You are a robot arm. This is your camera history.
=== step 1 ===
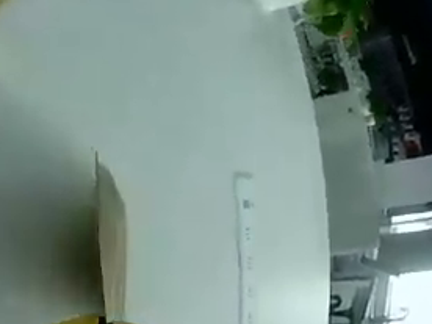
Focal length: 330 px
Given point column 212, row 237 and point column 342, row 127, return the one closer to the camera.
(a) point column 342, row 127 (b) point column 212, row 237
(b) point column 212, row 237
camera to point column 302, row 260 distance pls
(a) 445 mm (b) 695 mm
(b) 695 mm
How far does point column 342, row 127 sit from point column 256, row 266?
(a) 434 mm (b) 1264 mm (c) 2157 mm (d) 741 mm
(d) 741 mm
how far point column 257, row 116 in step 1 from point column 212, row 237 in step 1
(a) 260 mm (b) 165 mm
(a) 260 mm
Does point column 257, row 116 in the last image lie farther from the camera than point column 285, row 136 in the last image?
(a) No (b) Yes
(a) No
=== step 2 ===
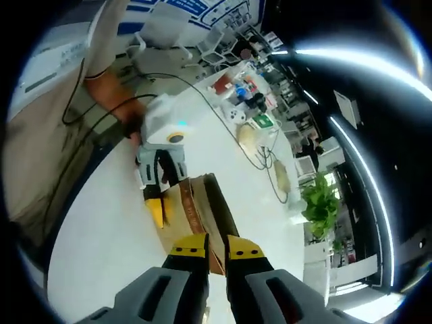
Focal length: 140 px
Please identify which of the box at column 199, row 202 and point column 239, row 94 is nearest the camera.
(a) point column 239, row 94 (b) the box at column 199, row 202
(b) the box at column 199, row 202
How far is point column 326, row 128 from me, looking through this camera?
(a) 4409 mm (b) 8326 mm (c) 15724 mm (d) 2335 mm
(a) 4409 mm
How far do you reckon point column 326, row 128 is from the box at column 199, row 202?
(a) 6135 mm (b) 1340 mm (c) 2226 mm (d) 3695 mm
(a) 6135 mm
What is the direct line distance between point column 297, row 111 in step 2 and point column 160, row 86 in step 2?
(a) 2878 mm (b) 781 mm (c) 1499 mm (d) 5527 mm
(d) 5527 mm
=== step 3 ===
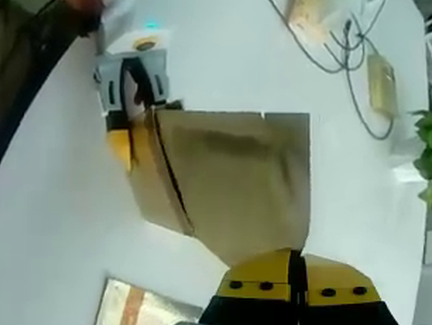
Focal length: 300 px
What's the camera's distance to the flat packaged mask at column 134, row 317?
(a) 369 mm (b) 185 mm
(a) 369 mm
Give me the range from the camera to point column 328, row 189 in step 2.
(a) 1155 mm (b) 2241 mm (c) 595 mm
(c) 595 mm
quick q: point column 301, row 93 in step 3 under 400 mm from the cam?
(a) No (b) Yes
(a) No
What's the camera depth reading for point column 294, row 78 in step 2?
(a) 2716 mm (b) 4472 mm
(b) 4472 mm
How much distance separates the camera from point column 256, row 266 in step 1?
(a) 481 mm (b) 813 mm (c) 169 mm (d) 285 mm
(a) 481 mm
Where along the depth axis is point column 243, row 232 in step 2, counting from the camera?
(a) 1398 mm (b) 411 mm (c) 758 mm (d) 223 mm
(b) 411 mm
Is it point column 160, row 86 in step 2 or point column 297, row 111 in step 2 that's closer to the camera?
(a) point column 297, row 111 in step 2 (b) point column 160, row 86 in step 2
(b) point column 160, row 86 in step 2
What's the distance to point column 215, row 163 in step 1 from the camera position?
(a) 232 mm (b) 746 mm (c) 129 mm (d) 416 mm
(d) 416 mm
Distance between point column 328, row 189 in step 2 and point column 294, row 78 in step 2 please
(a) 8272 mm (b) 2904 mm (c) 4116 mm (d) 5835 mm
(d) 5835 mm
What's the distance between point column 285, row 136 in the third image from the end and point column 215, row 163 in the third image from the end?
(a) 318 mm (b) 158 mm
(a) 318 mm
